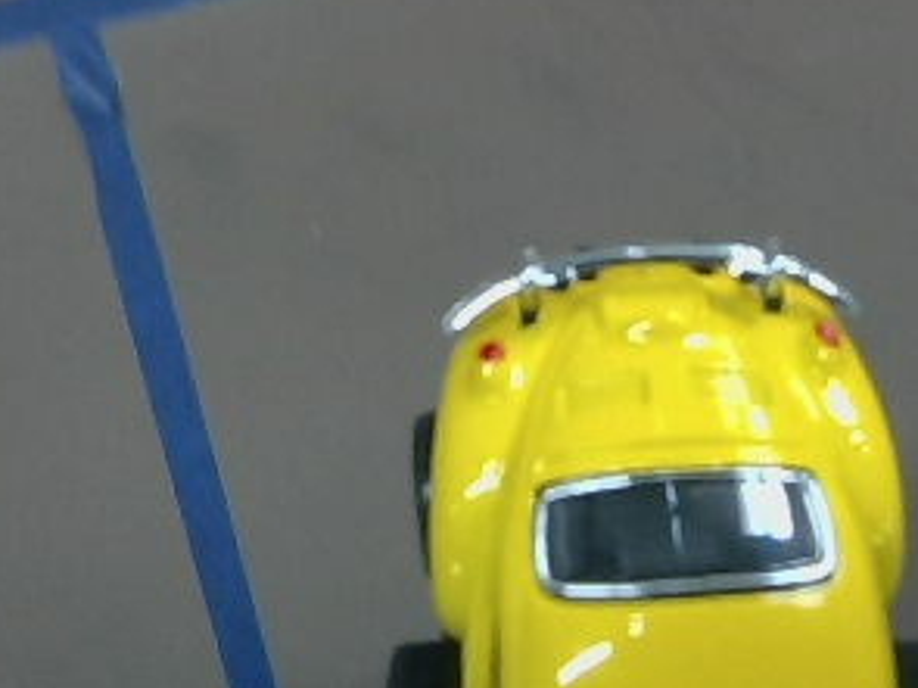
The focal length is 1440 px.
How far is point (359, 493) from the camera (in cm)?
31.9
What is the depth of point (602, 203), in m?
0.32
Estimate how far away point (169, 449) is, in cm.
31.3
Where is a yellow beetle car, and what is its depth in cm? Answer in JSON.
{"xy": [661, 477], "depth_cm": 13.3}
